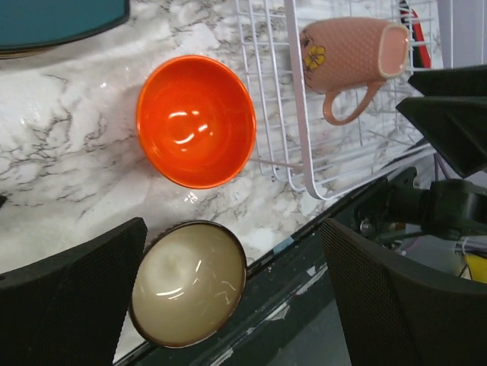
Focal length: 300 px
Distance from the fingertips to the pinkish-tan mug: 9.8 in.
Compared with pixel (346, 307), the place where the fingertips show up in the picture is higher.
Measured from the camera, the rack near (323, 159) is 16.9 in away.
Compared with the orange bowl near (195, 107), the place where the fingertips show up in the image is lower.
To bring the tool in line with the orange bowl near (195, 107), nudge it left.
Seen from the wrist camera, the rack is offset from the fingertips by 4.7 in to the right.
